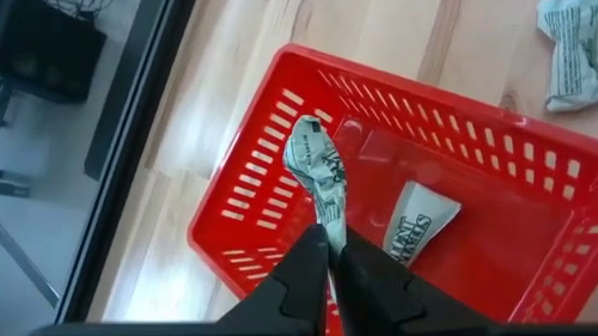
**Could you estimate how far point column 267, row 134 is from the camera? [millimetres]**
201 millimetres from the camera.

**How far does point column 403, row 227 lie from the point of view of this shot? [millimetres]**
Approximately 181 millimetres.

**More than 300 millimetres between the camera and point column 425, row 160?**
nope

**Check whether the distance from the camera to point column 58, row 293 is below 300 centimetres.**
yep

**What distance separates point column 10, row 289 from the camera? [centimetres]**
I'd estimate 225.1 centimetres.

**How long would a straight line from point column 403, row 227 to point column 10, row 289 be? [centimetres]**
Looks like 281.0 centimetres.

